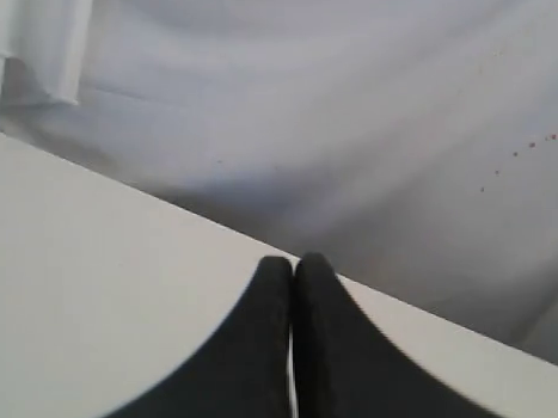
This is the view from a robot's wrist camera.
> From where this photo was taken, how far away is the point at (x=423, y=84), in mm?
The depth is 769mm.
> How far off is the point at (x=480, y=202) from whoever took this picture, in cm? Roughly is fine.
The camera is 83cm from the point at (x=480, y=202).
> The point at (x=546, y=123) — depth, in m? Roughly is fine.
Approximately 0.78m.
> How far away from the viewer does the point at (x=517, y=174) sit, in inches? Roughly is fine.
Roughly 32in.
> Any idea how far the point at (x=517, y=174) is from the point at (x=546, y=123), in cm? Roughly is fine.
Looks like 8cm.
